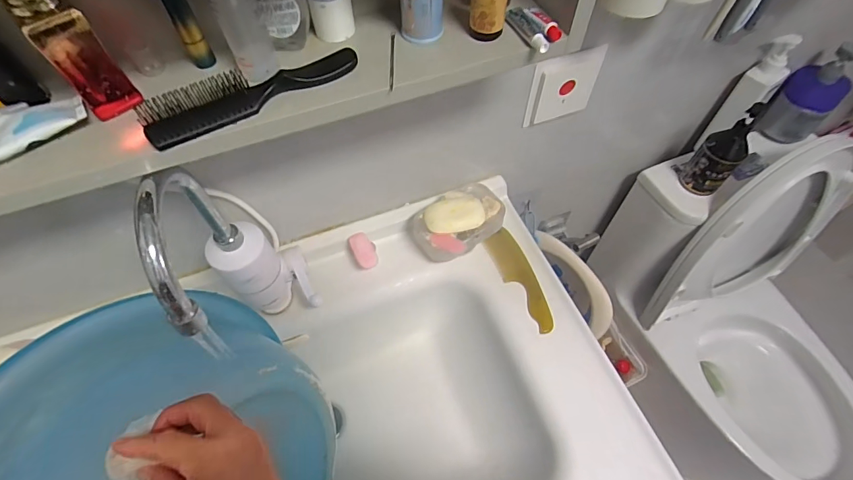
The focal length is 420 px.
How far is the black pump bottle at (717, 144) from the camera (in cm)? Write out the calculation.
Edge pixels: (766, 104), (687, 190)
True size across the view ≈ 20.9 cm
Apparent size = √((766 - 687)² + (190 - 104)²) = 117 px
Depth = focal length × true size / apparent size = 420 × 20.9 / 117 = 75.0 cm
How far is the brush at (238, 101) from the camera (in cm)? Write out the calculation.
Edge pixels: (148, 141), (357, 56)
True size across the view ≈ 17.7 cm
Apparent size = √((357 - 148)² + (141 - 56)²) = 226 px
Depth = focal length × true size / apparent size = 420 × 17.7 / 226 = 32.9 cm
